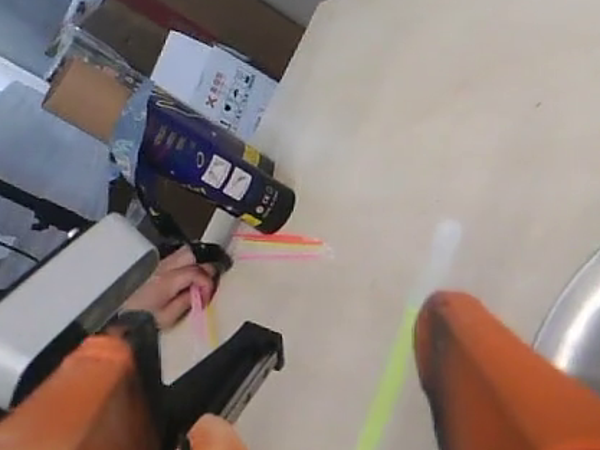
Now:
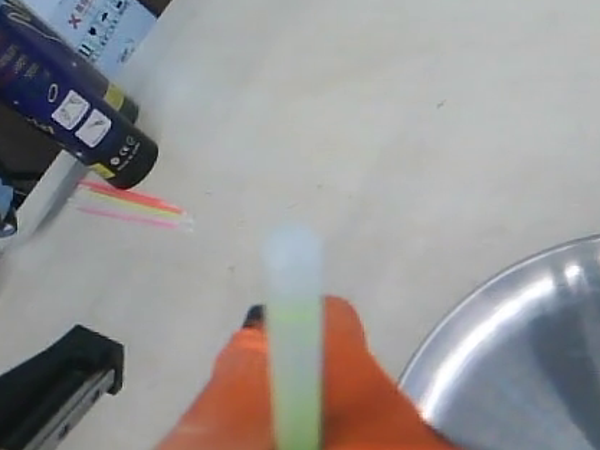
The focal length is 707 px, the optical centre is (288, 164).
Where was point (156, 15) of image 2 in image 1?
[277, 80]
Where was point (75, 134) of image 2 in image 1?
[223, 191]
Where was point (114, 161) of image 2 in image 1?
[259, 210]
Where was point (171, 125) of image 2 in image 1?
[303, 171]
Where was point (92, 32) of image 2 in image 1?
[227, 108]
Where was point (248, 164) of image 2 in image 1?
[374, 190]
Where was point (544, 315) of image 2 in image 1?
out of view
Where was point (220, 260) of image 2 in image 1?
[362, 278]
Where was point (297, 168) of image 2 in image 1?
[417, 185]
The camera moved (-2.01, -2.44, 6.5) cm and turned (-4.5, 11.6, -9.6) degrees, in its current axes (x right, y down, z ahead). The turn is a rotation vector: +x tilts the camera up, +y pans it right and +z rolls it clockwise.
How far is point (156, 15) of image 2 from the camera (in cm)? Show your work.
Match in image 1: (277, 80)
Lens distortion: small
With the camera's turn undone = (277, 80) rotated by (4.5, -11.6, 9.6) degrees = (151, 8)
Shift in y = 8 - 15 = -7 px, too small to triangulate
Depth by eye ≈ 148.2 cm
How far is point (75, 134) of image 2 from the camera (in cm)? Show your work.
Match in image 1: (223, 191)
Lens distortion: small
With the camera's turn undone = (223, 191) rotated by (4.5, -11.6, 9.6) degrees = (75, 111)
Shift in y = 111 - 134 = -23 px
Pixels from centre = 111 - 164 = -53 px
Depth = (focal length · move down - pixels from centre · move ahead) / shift = (707 · (-2.44) - (-53) · 6.5) / (-23) = (-1725.08 - (-344.5)) / (-23) = -1380.58 / (-23) = 60.0 cm
